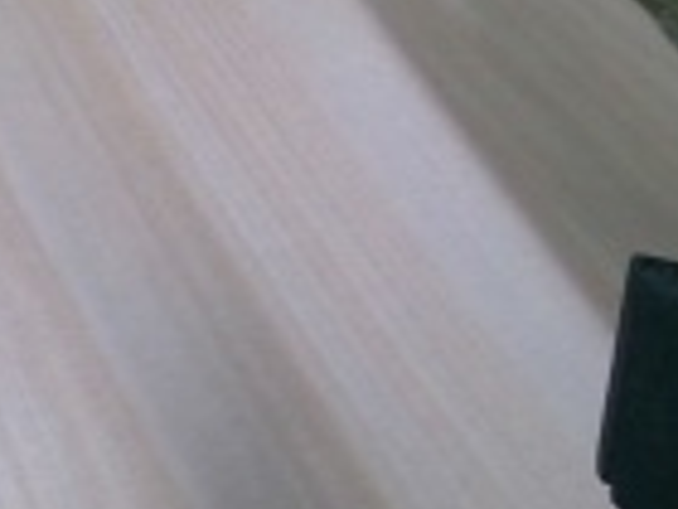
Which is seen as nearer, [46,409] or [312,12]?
[46,409]

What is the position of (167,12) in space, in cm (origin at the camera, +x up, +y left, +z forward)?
(5.0, 3.6, 21.3)

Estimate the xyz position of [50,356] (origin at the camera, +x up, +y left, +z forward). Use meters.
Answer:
(-0.018, 0.052, 0.184)

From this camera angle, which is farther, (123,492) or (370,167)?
(370,167)

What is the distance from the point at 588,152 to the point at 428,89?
3.1 cm

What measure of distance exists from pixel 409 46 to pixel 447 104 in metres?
0.015

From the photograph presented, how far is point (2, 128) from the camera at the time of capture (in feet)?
0.669

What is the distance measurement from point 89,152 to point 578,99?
3.60 inches

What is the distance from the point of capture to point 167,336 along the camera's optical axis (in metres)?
0.185

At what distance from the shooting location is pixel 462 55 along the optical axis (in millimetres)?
206

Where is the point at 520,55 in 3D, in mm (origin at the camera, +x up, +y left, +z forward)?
(37, -33, 205)

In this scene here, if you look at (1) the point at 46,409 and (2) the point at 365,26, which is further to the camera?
(2) the point at 365,26

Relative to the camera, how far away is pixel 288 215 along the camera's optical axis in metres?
0.194

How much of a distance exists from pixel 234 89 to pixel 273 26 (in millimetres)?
16

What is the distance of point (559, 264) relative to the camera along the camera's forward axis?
0.188 m

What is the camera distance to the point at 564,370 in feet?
0.593

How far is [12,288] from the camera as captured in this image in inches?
7.48

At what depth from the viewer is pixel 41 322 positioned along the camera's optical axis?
18.7 cm

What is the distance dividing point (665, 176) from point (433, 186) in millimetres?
39

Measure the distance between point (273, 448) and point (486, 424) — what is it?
35mm

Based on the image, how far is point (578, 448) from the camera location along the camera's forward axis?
0.176 meters
